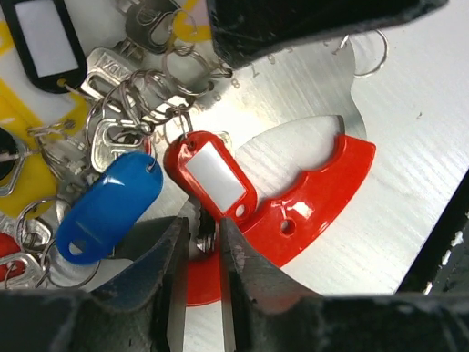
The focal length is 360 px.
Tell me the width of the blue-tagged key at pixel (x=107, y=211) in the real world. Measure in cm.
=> Approx. 2.1 cm
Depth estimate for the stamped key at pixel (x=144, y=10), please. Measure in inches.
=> Approx. 5.7 in
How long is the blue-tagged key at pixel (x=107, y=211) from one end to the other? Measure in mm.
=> Approx. 48 mm
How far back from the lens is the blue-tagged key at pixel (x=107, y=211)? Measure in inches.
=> Approx. 5.1 in
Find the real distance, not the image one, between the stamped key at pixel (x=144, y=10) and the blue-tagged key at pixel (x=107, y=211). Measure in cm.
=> Approx. 8.2 cm
